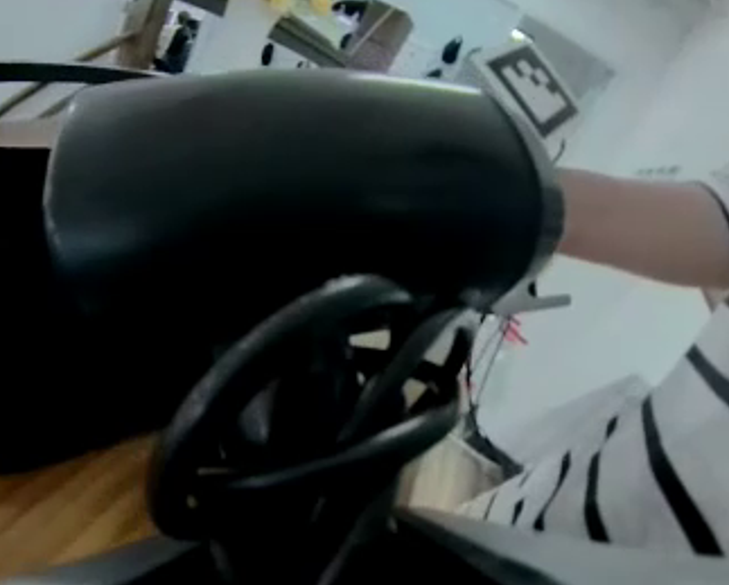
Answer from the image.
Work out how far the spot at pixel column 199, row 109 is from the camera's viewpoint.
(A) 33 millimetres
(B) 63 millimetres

B

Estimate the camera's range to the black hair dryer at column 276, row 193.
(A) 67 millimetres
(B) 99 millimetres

A

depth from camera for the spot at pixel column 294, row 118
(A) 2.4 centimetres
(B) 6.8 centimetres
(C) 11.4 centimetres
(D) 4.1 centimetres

B

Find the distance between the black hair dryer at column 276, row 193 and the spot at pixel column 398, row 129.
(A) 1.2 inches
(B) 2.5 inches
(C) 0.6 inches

A

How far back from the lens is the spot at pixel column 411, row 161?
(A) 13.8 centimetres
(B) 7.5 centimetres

B

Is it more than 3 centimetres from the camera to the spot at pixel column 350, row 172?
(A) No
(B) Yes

B

